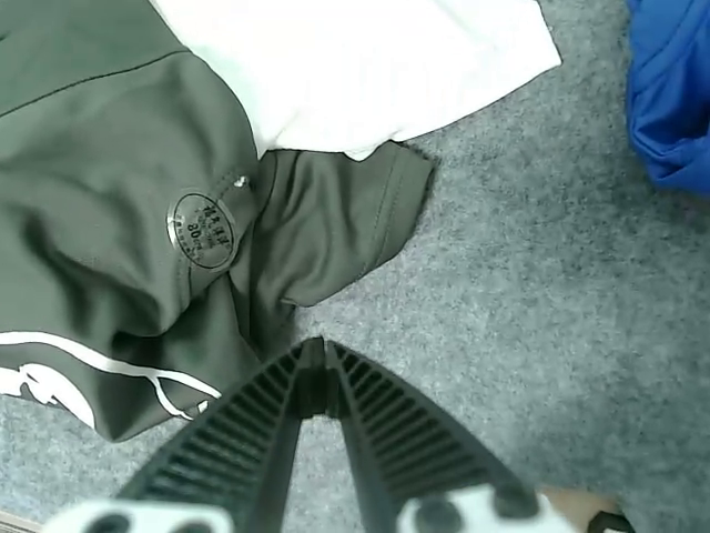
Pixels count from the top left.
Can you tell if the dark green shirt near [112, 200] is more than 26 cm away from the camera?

No.

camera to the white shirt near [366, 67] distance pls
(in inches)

Somewhere near 8.5 in.

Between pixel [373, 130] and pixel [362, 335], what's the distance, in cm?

Roughly 9.9 cm in a straight line.

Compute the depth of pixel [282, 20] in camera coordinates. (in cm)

Pixel [282, 20] sits about 21.4 cm away.

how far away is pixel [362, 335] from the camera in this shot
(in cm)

Maybe 24.9 cm.

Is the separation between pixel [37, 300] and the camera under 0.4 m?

Yes.

